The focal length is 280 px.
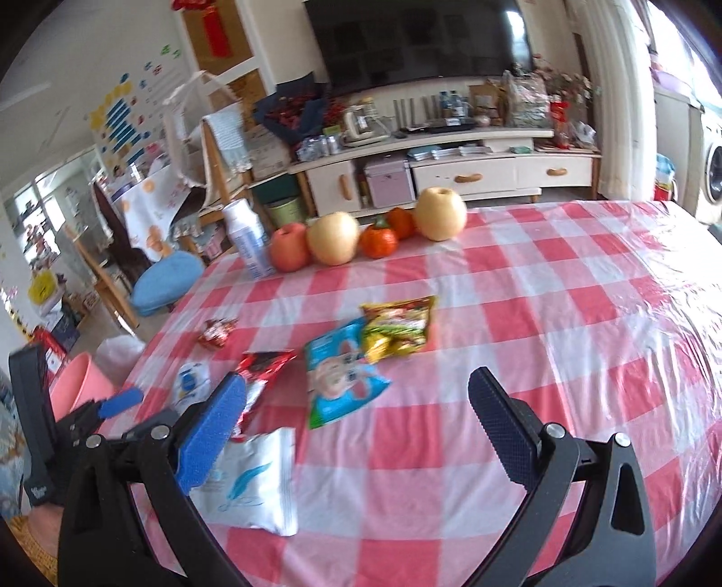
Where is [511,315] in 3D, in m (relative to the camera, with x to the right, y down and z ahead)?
(0.161, 0.022, 0.254)

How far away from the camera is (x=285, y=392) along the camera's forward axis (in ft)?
0.85

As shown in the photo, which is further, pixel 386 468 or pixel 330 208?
pixel 330 208

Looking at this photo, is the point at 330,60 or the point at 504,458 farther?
the point at 330,60

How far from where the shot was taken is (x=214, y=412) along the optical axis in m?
0.08

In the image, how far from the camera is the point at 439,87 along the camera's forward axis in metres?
1.19

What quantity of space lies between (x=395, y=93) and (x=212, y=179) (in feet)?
3.66

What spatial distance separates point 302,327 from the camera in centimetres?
32.9

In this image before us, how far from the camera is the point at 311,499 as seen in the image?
0.554 ft

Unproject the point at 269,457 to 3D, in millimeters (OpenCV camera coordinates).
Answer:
(-71, 132, 188)

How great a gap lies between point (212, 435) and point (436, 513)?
161mm

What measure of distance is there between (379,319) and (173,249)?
152.9cm

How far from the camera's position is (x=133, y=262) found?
125.1 centimetres

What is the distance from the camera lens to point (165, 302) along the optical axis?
709 millimetres

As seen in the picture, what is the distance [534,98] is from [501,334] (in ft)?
4.74

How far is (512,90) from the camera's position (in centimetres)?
93.5

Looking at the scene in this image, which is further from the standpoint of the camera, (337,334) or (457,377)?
(337,334)
